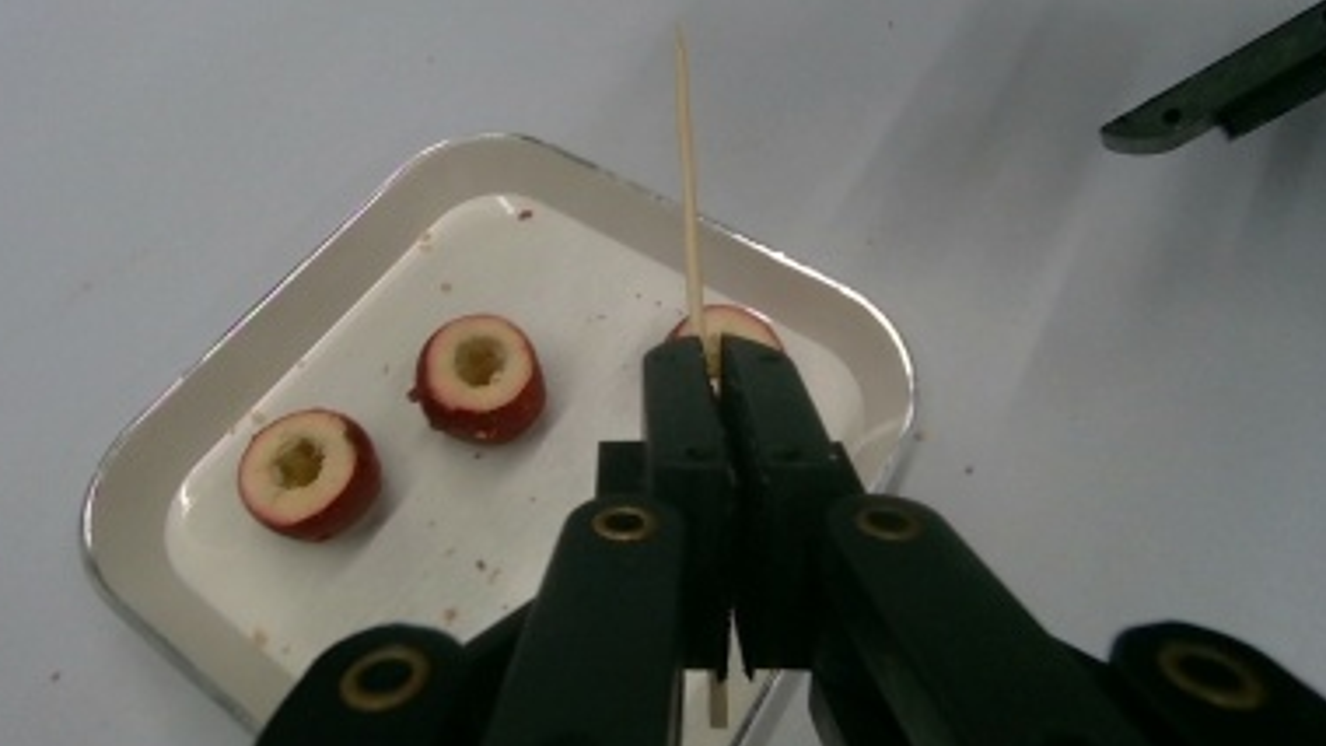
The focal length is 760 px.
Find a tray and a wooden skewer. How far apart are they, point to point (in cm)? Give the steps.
Tray: pixel (502, 229), depth ≈ 22.1 cm
Wooden skewer: pixel (680, 57), depth ≈ 25.3 cm
Gap in the image plane ≈ 8.3 cm
Depth gap = 25.3 − 22.1 = 3.2 cm
Distance = √(gap in the image plane² + depth gap²) = √(8.3² + 3.2²) = 8.9 cm
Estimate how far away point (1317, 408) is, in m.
0.186
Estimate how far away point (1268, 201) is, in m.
0.218
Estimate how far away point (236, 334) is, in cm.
18.6
